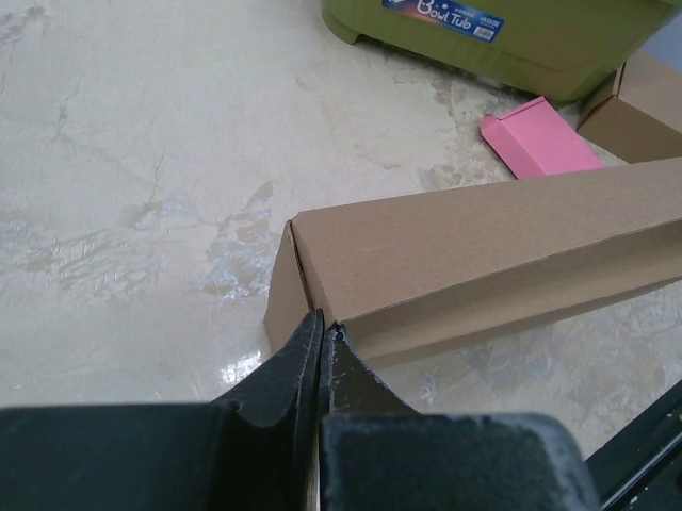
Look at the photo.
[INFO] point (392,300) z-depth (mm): 135
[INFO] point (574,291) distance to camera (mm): 185
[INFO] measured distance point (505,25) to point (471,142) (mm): 115
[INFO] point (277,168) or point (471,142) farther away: point (471,142)
